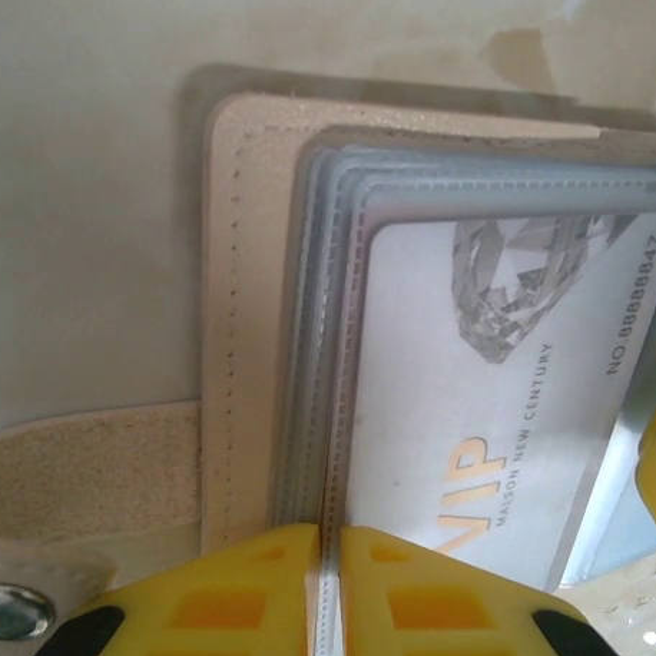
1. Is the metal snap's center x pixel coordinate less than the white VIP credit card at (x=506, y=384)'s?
yes
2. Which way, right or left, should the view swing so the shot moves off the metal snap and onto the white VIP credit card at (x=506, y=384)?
right
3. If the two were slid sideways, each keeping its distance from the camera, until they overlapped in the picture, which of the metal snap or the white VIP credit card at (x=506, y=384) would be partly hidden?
the white VIP credit card
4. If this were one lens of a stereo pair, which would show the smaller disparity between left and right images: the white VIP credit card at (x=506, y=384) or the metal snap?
the white VIP credit card
